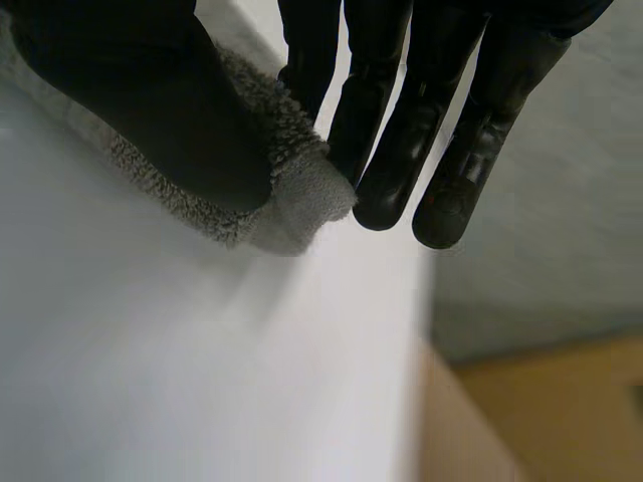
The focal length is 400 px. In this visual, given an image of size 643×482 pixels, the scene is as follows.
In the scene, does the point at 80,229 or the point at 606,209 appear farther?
the point at 606,209

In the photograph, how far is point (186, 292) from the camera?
5.54 inches

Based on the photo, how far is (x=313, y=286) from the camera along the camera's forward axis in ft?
0.67

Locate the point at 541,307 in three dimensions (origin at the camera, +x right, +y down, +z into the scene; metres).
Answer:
(0.437, 0.138, 0.771)

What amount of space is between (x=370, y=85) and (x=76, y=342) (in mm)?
117

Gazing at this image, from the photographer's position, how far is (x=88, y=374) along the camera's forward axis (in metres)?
0.11

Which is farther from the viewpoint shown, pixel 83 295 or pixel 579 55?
pixel 579 55

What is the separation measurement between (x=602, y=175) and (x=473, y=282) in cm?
29.7

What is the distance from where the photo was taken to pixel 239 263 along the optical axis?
0.545 feet

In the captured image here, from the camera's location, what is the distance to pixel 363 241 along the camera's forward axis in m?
0.27

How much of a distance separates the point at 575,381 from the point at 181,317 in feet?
2.83

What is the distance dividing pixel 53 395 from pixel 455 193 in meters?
0.12

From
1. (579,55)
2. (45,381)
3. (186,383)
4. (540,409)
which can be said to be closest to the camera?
(45,381)

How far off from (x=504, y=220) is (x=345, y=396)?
593 millimetres

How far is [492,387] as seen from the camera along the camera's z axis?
2.772 feet

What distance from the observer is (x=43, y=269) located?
107 millimetres

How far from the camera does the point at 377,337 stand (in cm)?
23.9

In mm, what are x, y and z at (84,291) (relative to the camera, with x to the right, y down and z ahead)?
(-67, 16, 114)

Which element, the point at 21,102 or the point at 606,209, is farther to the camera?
the point at 606,209

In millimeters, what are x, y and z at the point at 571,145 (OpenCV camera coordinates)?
(377, -138, 583)

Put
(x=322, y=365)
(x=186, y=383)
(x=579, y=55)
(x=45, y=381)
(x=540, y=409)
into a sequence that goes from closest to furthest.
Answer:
(x=45, y=381) < (x=186, y=383) < (x=322, y=365) < (x=579, y=55) < (x=540, y=409)

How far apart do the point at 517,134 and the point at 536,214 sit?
149 millimetres

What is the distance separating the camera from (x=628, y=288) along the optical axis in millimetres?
683
